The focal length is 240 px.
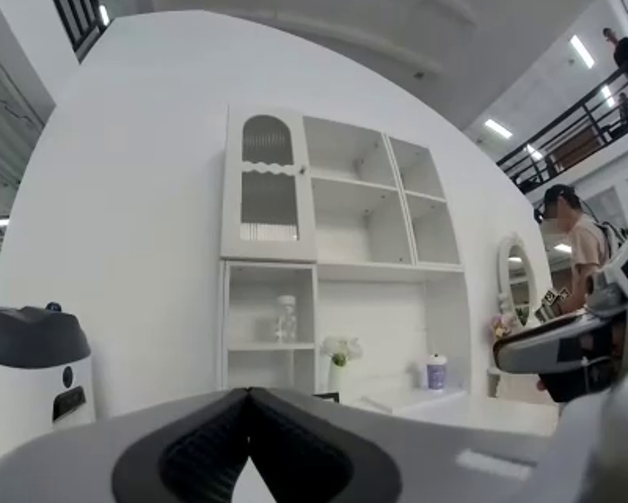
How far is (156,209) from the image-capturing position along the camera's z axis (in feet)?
2.79

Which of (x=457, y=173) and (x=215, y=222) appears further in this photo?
(x=457, y=173)

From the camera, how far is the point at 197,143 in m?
1.01

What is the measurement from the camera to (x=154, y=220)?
83.3 cm

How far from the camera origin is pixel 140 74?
41.80 inches

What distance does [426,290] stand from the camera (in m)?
1.19

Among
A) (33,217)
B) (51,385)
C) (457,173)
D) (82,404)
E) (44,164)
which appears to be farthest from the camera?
(457,173)

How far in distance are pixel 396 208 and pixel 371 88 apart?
1.25 meters

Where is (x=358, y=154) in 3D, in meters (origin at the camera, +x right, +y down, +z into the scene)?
(0.243, -0.498, 1.232)

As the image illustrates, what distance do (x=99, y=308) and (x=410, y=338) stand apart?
1.38 meters

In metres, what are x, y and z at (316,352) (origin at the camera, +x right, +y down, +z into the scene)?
(0.016, 0.296, 0.668)

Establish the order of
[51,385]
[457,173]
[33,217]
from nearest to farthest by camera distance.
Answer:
[51,385], [33,217], [457,173]

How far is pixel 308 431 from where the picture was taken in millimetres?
66

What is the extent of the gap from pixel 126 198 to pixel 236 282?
622 mm

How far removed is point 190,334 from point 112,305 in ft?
1.12

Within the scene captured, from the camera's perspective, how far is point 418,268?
0.91 m

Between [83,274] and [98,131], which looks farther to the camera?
[98,131]

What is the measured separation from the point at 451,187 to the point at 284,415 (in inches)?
73.10

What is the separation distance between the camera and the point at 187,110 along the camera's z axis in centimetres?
106.2

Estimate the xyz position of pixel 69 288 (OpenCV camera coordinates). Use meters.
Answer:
(-0.961, 0.130, 0.622)

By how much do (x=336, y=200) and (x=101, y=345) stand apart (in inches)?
44.57

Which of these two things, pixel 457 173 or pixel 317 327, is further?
pixel 457 173

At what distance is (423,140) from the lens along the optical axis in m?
1.66
